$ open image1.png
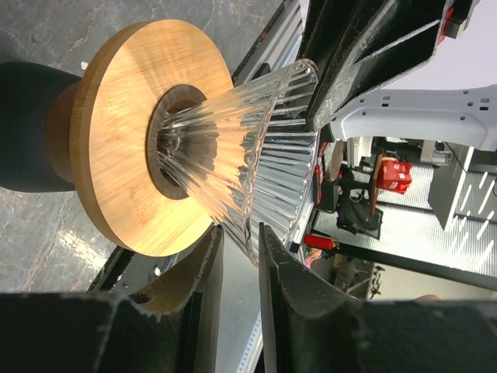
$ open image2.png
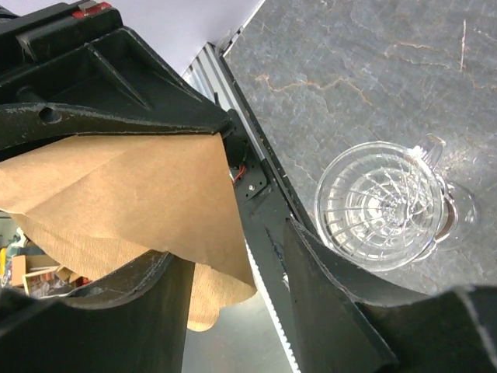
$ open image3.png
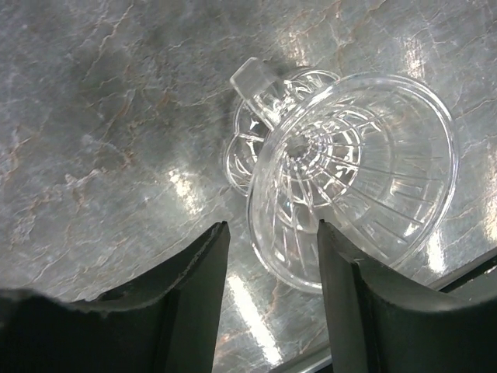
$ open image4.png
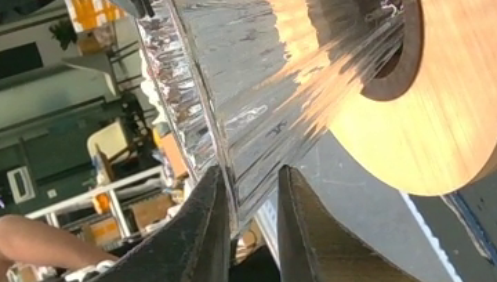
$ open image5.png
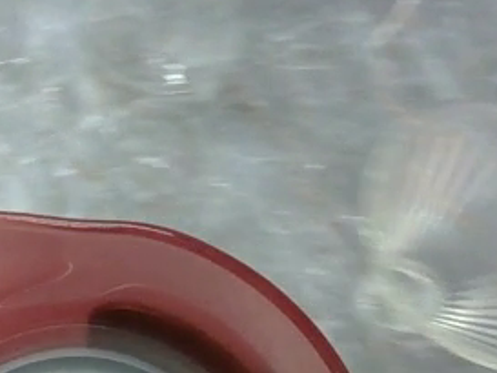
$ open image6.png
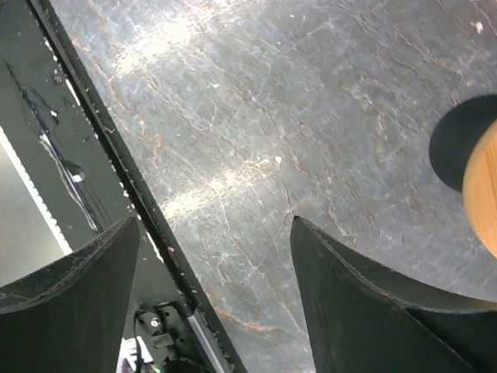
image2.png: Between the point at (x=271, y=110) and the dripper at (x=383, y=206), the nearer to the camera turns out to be the dripper at (x=383, y=206).
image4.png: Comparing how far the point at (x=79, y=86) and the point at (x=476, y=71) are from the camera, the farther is the point at (x=79, y=86).
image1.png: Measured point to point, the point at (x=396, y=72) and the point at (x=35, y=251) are 28.5 cm apart.
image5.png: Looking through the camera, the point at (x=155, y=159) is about 35.0 cm away.
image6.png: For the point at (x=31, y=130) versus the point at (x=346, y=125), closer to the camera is the point at (x=346, y=125).
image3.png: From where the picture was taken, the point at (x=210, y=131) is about 20.2 cm away.
